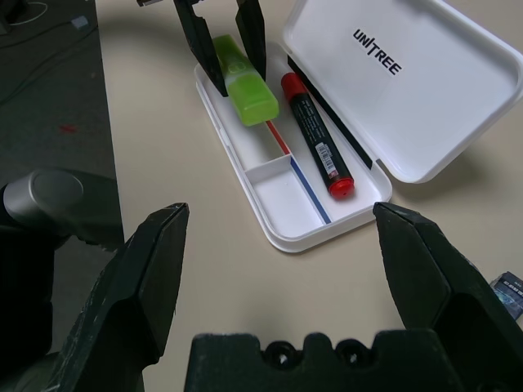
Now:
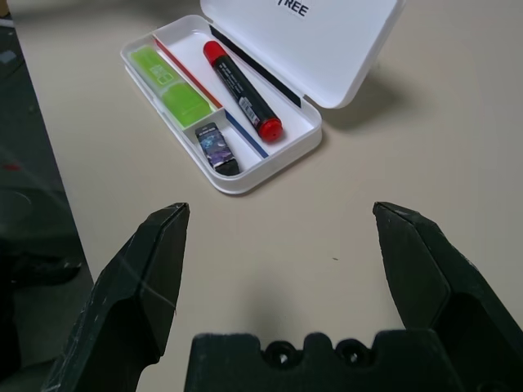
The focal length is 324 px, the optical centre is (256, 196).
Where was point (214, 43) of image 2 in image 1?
[295, 77]
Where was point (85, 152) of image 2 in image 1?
[146, 170]
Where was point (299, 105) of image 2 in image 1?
[370, 168]
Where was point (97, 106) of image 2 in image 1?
[165, 122]
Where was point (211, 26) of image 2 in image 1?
[289, 58]
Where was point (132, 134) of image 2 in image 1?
[195, 160]
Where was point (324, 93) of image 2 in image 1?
[402, 163]
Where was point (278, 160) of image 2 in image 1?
[340, 225]
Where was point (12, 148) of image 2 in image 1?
[70, 114]
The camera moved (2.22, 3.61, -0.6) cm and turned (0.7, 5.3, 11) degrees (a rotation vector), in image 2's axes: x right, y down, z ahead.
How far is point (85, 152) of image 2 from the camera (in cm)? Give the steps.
Same point in image 1: (146, 170)
Lens distortion: small
Without the rotation = (146, 170) rotated by (-0.7, -5.3, -11) degrees = (109, 198)
Disparity in y = 198 - 152 = 46 px
Pixels from centre = 198 - 196 = 2 px
Depth = (focal length × move down - pixels from centre × move ahead) / disparity = (324 × 3.61 - 2 × (-0.6)) / 46 = (1169.64 - (-1.2)) / 46 = 1170.84 / 46 = 25.5 cm
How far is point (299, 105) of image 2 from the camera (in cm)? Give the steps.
Same point in image 1: (370, 168)
Lens distortion: small
Without the rotation = (370, 168) rotated by (-0.7, -5.3, -11) degrees = (331, 155)
Disparity in y = 155 - 105 = 50 px
Pixels from centre = 155 - 196 = -41 px
Depth = (focal length × move down - pixels from centre × move ahead) / disparity = (324 × 3.61 - (-41) × (-0.6)) / 50 = (1169.64 - 24.6) / 50 = 1145.04 / 50 = 22.9 cm
